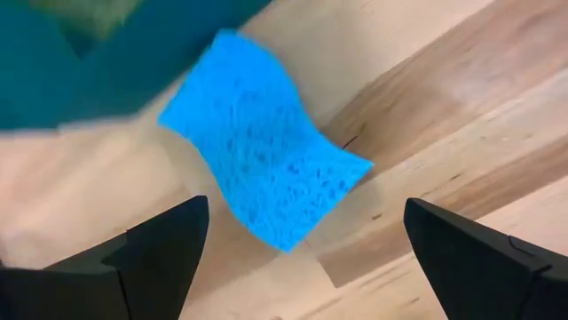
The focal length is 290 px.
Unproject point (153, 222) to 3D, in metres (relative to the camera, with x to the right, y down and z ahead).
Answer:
(-0.037, 0.017, 0.081)

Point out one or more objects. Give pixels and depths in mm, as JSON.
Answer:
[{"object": "small bright blue sponge", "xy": [262, 174], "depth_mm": 152}]

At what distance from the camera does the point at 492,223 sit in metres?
0.14

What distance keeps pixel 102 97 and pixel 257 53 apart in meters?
0.08

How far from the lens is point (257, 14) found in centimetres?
16.0

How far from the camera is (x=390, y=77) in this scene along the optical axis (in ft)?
0.49

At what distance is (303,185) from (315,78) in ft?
0.19

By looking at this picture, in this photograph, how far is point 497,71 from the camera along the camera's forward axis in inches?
5.43

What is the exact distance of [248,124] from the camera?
0.15 m

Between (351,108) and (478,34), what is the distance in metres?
0.07

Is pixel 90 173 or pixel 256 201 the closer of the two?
pixel 256 201

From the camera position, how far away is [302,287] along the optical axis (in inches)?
6.73

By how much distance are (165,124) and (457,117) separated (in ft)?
0.51

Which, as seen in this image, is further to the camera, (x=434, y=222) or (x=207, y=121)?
(x=207, y=121)

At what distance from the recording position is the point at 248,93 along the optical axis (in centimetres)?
15.0

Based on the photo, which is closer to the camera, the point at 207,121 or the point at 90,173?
the point at 207,121

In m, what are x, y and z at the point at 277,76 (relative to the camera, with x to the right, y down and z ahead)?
(-0.004, -0.044, 0.147)

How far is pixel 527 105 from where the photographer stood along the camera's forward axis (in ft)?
0.45
